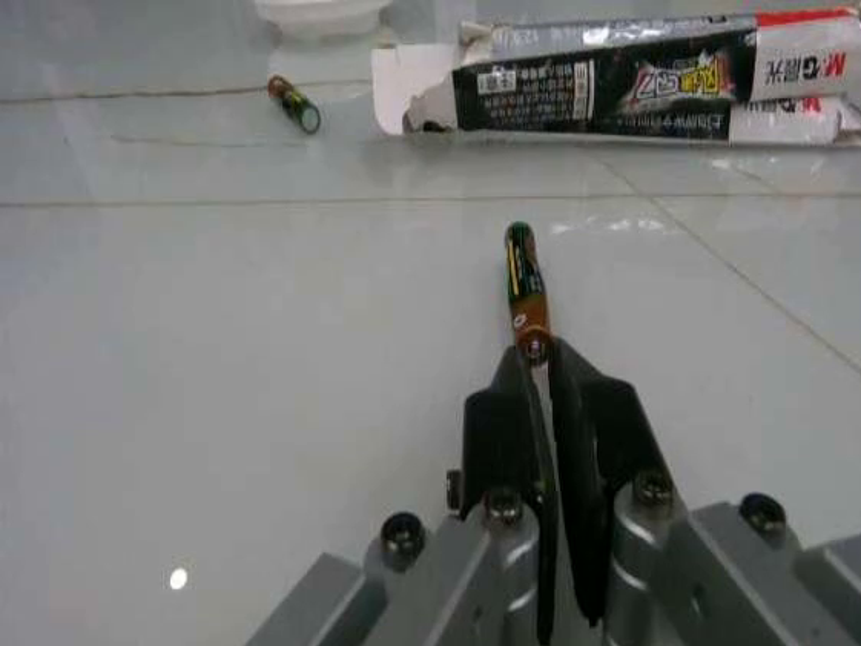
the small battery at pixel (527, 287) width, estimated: 11 millimetres
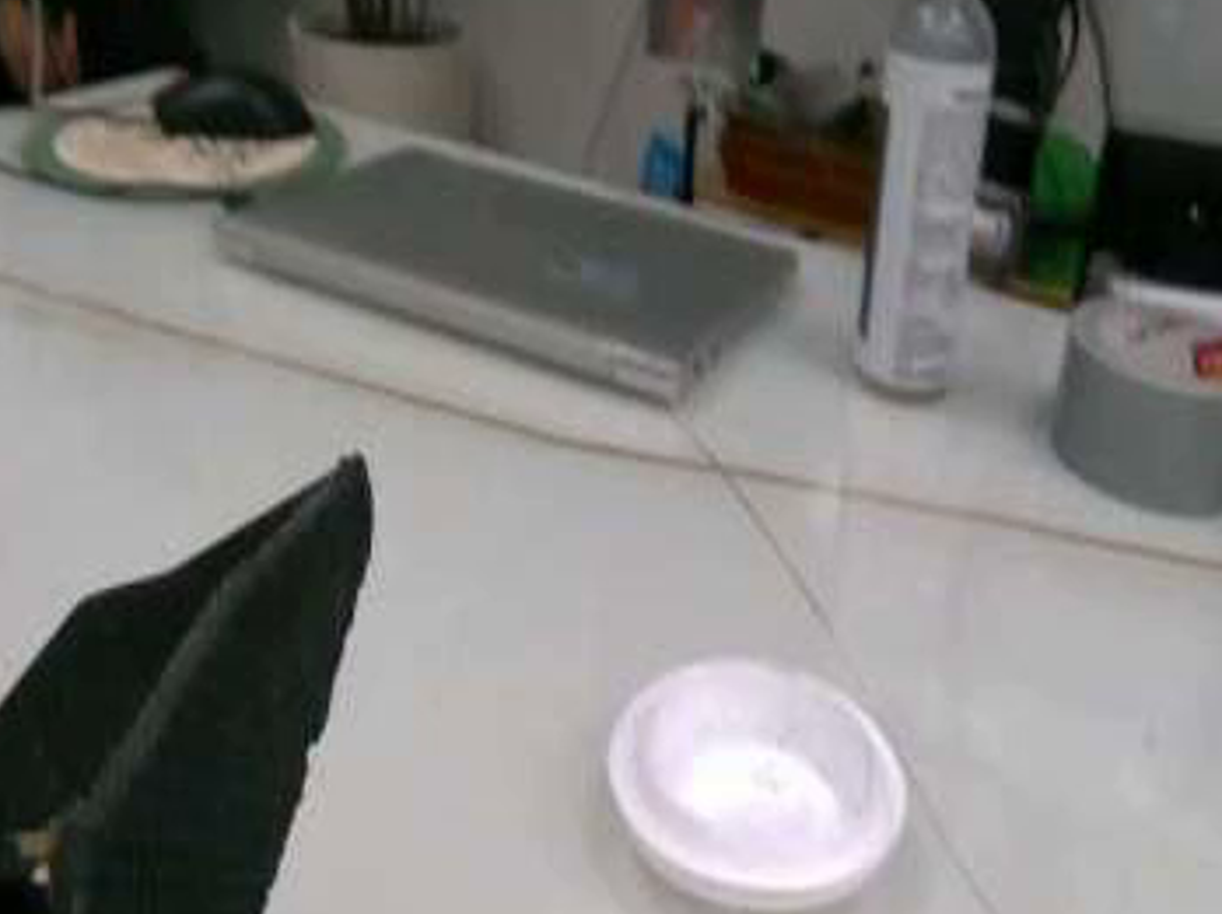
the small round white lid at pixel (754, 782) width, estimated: 92 millimetres
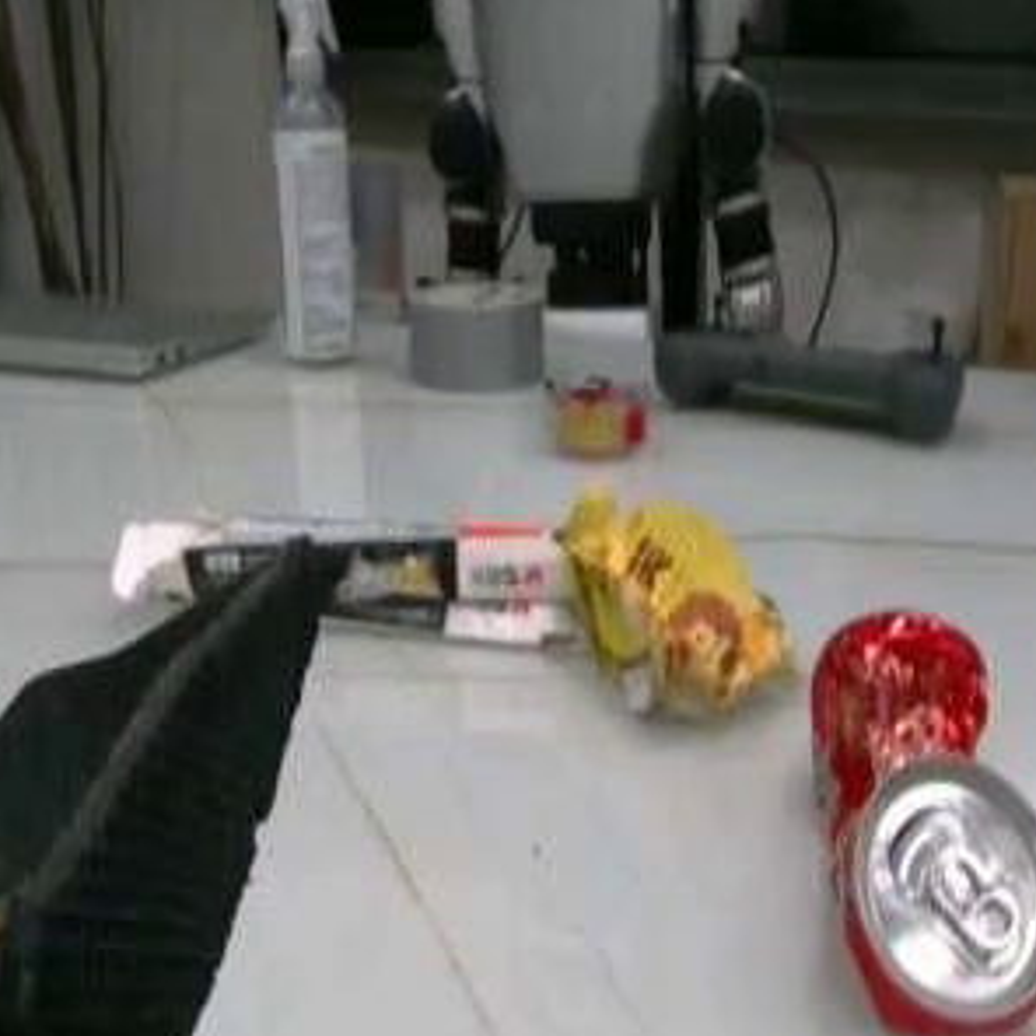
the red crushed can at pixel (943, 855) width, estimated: 52 millimetres
